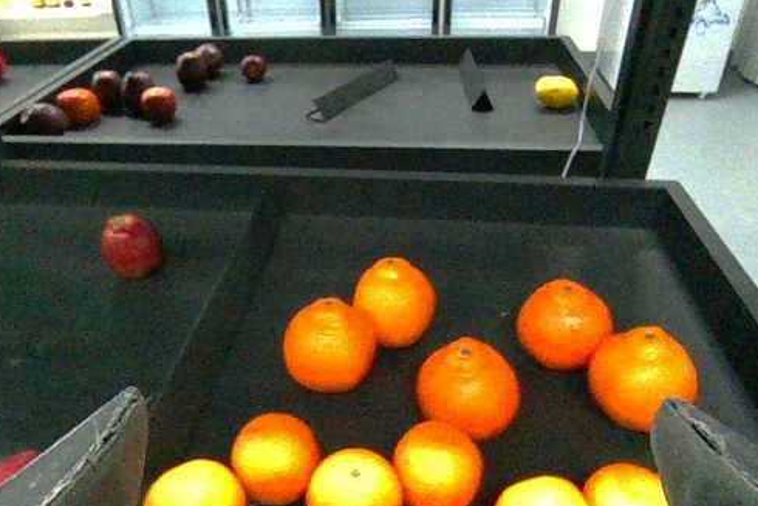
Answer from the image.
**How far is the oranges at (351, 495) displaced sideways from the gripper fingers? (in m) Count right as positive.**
-0.006

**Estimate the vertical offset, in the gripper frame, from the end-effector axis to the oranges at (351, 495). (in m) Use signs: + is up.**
-0.316

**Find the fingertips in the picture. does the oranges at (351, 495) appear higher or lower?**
lower

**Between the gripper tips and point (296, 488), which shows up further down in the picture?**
point (296, 488)

